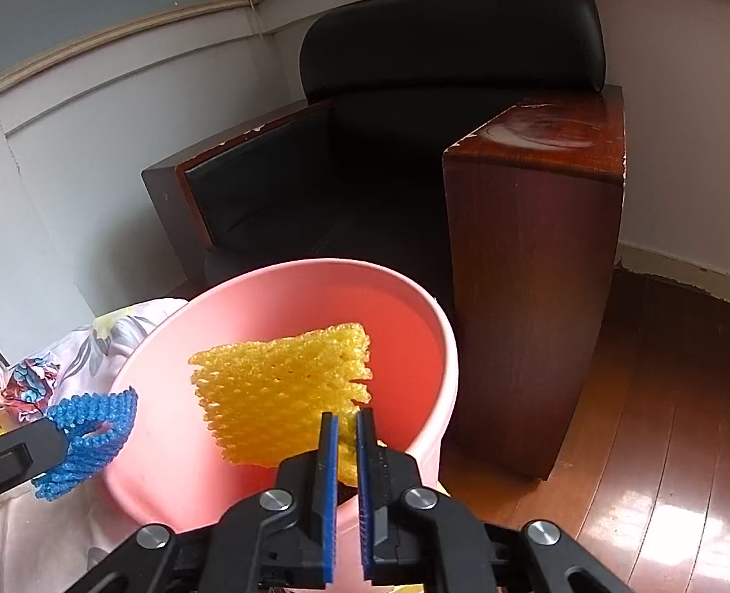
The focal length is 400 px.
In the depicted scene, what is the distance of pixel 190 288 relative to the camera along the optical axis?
1.298 metres

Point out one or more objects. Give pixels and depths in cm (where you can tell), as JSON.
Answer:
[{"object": "pink bin", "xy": [279, 295], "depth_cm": 31.4}, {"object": "yellow foam net", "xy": [279, 391]}, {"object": "blue net", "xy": [91, 430]}]

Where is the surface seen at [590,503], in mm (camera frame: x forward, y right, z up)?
(529, 391, -343)

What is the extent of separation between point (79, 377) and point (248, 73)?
1.330 meters

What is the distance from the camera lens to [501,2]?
0.648 metres

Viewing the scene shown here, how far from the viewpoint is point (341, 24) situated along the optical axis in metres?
0.899

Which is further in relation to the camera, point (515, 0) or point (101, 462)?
point (515, 0)

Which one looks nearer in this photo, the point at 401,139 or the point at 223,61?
the point at 401,139

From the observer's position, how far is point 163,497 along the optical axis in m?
0.201

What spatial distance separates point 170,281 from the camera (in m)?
1.270

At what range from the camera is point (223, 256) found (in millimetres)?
747

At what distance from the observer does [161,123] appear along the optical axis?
1079mm

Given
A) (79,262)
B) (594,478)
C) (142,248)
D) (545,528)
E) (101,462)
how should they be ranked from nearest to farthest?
1. (545,528)
2. (101,462)
3. (594,478)
4. (79,262)
5. (142,248)

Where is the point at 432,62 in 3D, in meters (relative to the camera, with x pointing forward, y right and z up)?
(0.799, 0.162, 0.543)

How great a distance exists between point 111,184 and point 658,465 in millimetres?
1550

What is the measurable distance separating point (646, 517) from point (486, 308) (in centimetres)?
49.8

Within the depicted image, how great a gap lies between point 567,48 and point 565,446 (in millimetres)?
776

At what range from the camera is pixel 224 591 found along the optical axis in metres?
0.049
